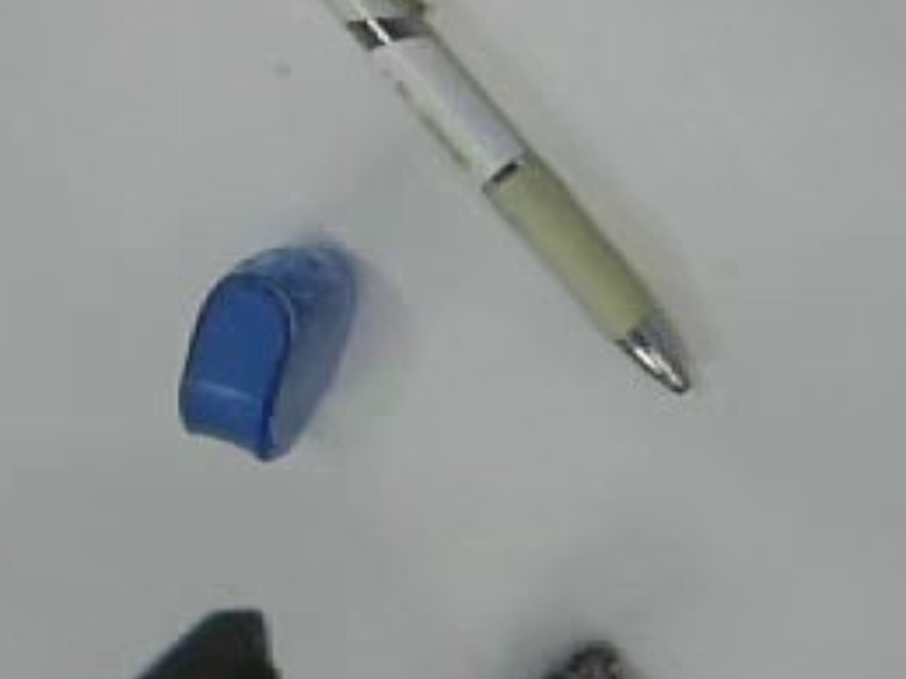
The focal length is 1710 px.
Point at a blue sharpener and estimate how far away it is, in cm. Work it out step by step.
Position in the image: (274, 327)
Endpoints: (231, 440), (302, 250)
Apparent size = sqrt((302 - 231)**2 + (440 - 250)**2) = 203 px
Actual size ~ 3.8 cm
Distance from the camera = focal length * actual size / apparent size = 1710 * 3.8 / 203 = 32.0 cm
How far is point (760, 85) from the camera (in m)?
0.33
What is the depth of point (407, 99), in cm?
33.3
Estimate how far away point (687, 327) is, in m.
0.34
